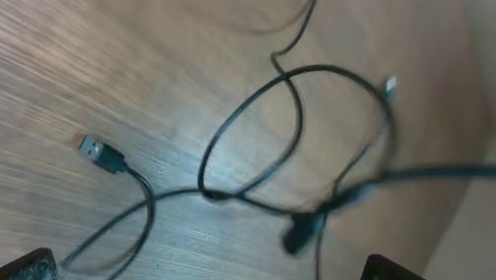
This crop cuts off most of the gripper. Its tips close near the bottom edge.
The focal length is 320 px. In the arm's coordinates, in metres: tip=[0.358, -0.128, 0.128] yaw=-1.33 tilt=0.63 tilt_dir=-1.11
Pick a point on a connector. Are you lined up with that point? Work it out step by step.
Connector: at (100, 153)
Where the gripper would land if it went straight down: (83, 148)
Error right in the picture ≈ 0.010 m
Error up in the picture ≈ -0.006 m
Picture right, in the arm's axes = (cos(yaw), sin(yaw)) = (cos(-1.33), sin(-1.33)) = (0.238, -0.971)
Picture up, in the arm's axes = (-sin(yaw), cos(yaw)) = (0.971, 0.238)
Move = error right × picture right + error up × picture up = 0.010 × (0.238, -0.971) + (-0.006) × (0.971, 0.238) = (-0.003, -0.011) m
Goal = tip + move = (0.358, -0.128) + (-0.003, -0.011) = (0.355, -0.139) m
Length of the move = √((-0.003)² + (-0.011)²) = 0.011 m
Lined up (within 0.02 m)? 0.011 < 0.02, so yes
